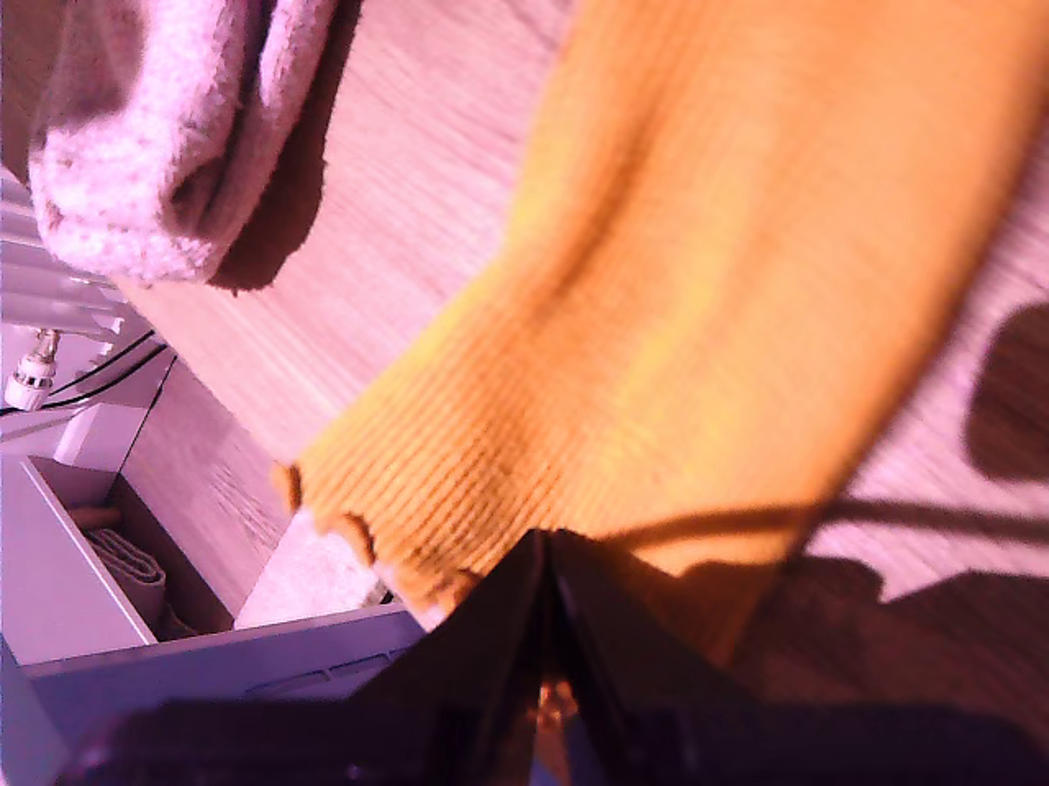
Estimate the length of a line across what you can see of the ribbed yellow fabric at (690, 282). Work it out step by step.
Physical span ≈ 7.5 cm
Opposite edges: (522, 176), (889, 407)
Apparent span = √((889 - 522)² + (407 - 176)²) = 434 px
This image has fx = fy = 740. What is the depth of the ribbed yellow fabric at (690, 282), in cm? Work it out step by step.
Depth = focal length · physical span / apparent span = 740 · 7.5 / 434 = 12.8 cm
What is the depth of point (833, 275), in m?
0.111
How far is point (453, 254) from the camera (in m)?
0.149
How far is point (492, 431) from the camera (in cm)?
13.1
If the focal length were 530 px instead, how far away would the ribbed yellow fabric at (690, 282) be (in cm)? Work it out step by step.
Depth = focal length · physical span / apparent span = 530 · 7.5 / 434 = 9.2 cm
